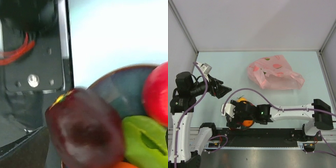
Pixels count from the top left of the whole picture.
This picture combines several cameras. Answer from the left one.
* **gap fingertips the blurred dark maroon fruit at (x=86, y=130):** 0.033 meters
